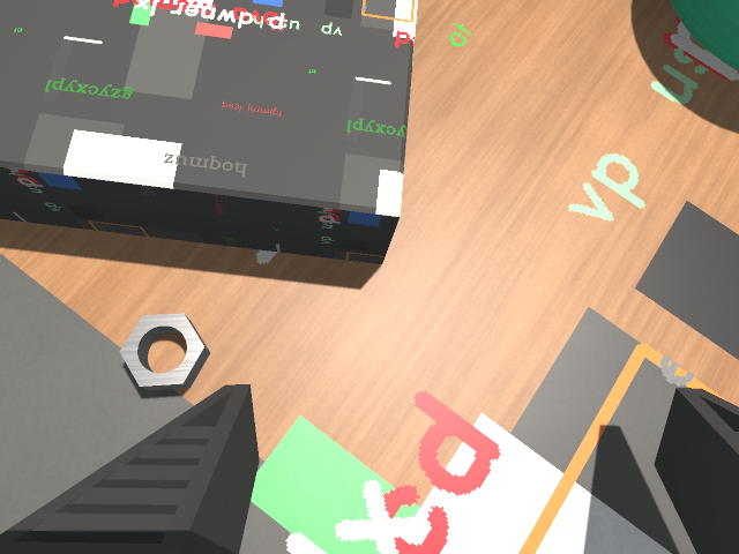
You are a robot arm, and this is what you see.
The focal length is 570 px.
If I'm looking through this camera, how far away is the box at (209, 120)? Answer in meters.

0.096 m

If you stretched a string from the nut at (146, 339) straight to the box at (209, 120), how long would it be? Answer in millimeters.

42 mm

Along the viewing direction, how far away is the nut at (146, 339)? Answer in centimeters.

10.5 cm

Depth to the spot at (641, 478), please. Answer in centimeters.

11.1 cm

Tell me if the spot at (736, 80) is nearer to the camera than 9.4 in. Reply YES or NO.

YES

